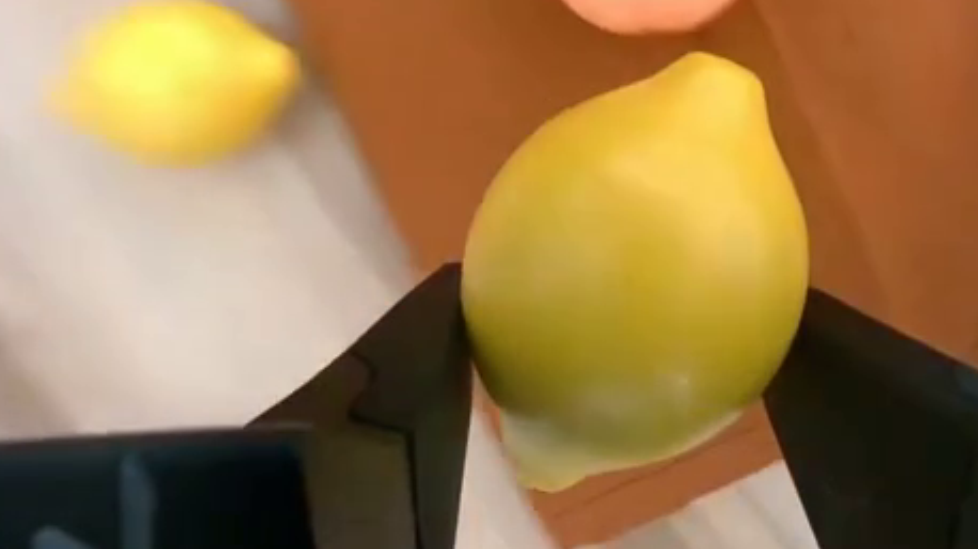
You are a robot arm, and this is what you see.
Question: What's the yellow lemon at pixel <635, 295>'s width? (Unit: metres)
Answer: 0.044 m

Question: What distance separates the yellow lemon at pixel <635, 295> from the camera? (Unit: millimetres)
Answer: 77 mm

